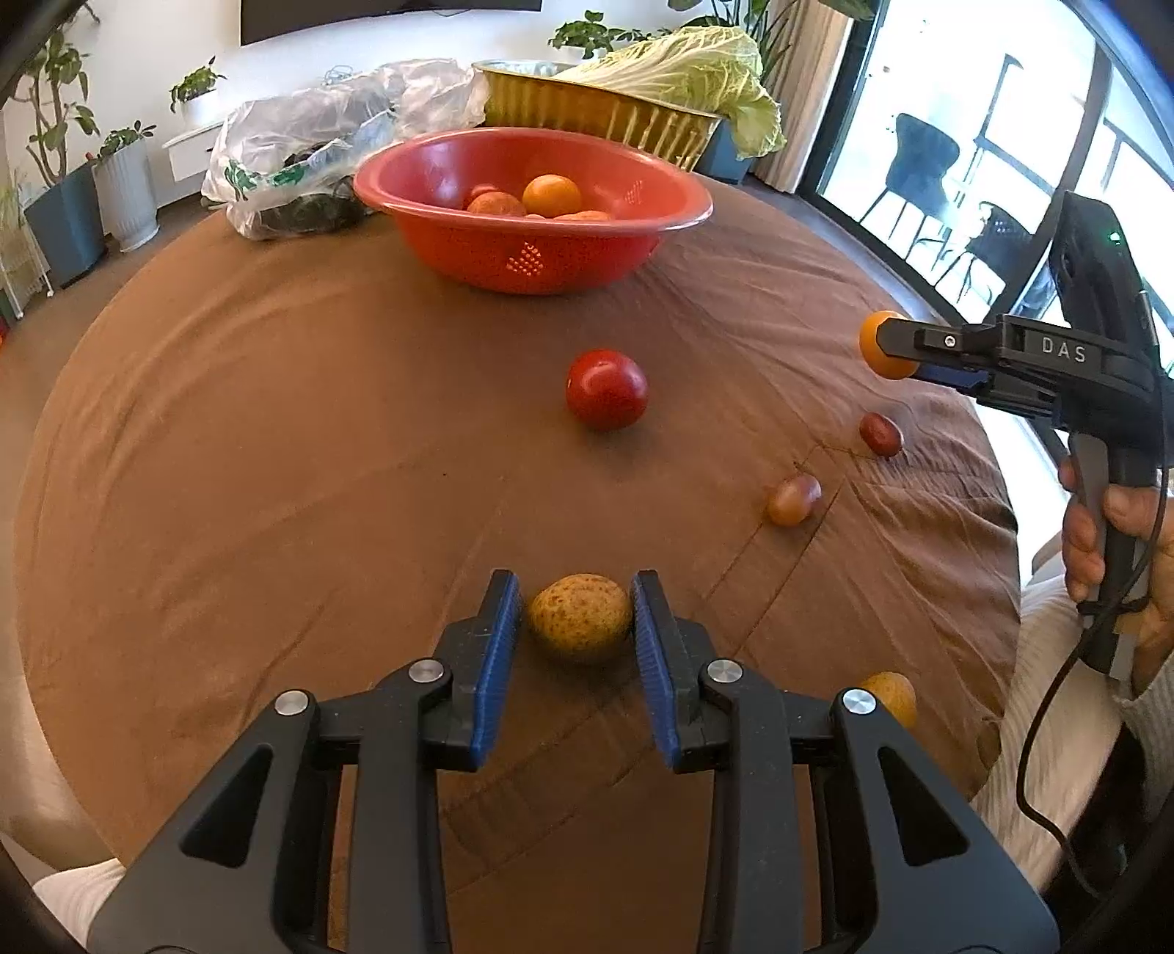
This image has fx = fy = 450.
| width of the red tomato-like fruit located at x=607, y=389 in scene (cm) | 3.0 |
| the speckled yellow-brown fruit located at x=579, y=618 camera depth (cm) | 10.8 |
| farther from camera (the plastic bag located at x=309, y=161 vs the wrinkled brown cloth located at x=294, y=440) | plastic bag |
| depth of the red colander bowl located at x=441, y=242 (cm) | 17.9 |
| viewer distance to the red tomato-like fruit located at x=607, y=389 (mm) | 155 |
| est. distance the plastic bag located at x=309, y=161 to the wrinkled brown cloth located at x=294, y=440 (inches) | 7.3 |
